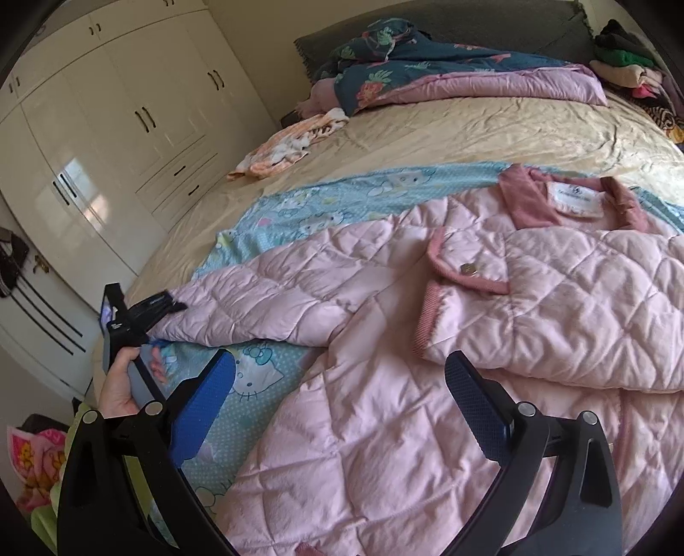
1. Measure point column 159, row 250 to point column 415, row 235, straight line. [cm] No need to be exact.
93
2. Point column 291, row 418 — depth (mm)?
197
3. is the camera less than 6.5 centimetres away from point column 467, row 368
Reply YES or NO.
NO
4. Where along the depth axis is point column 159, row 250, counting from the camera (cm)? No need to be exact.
82
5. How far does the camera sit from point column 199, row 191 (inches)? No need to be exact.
69
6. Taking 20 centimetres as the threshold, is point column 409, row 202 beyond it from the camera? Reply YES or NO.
YES
